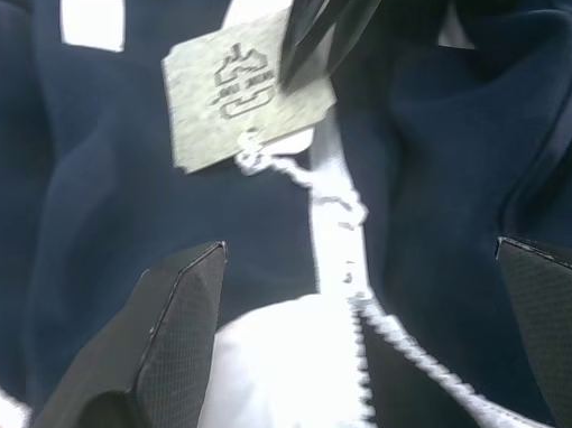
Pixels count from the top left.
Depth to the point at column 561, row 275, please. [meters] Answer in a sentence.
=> The point at column 561, row 275 has a depth from the camera of 0.074 m.
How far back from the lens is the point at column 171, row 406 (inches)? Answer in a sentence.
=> The z-distance from the camera to the point at column 171, row 406 is 2.6 in.
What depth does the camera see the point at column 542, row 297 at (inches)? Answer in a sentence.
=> The point at column 542, row 297 appears at a camera distance of 3.1 in.
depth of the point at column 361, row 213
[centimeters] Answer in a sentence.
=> Along the camera's viewing axis, the point at column 361, row 213 is 15.8 cm out.
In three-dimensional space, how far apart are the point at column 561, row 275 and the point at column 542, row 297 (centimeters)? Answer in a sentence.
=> Measured point to point, the point at column 561, row 275 and the point at column 542, row 297 are 0.8 cm apart.
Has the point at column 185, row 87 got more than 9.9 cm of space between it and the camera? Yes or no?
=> yes
